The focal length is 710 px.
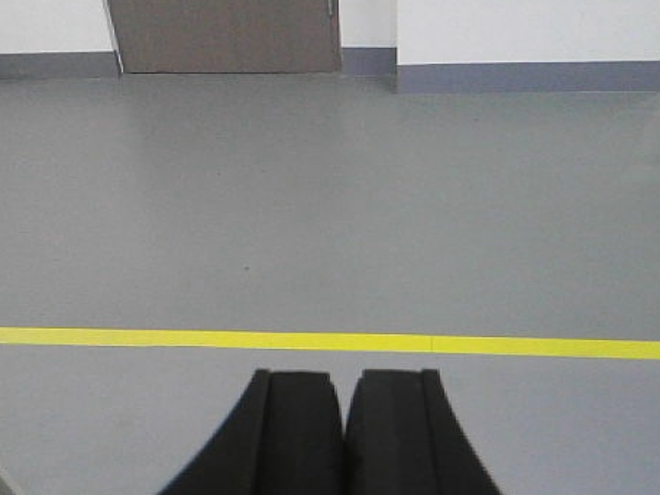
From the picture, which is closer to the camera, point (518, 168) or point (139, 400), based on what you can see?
point (139, 400)

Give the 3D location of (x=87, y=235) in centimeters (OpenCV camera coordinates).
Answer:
(-64.1, -3.3, 190.9)

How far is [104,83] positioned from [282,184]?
1226 millimetres

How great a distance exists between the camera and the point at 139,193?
2093mm

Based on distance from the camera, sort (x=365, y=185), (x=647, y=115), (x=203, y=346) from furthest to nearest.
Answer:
(x=647, y=115), (x=365, y=185), (x=203, y=346)

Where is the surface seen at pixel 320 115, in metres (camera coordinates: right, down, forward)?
(-0.033, -0.465, 2.487)

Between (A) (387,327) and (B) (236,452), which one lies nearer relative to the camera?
(B) (236,452)

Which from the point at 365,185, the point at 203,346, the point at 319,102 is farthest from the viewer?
the point at 319,102

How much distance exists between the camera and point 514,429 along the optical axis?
4.076 ft

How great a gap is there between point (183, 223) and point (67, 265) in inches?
12.19

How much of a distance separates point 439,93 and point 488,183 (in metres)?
0.696

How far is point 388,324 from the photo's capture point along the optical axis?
1.510 meters

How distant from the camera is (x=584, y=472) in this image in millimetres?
1157

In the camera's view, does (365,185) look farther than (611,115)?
No

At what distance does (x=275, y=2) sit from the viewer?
2.725 meters

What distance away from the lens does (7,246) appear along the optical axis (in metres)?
1.884

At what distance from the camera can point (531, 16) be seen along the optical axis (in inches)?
94.42

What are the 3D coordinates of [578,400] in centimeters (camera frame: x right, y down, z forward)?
(45.1, 27.8, 129.1)

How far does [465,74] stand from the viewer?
8.299ft

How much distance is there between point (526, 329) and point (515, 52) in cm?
133.7

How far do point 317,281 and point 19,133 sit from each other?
4.755 ft

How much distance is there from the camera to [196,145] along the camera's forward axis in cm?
234.6

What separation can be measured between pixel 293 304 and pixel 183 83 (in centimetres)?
157.1
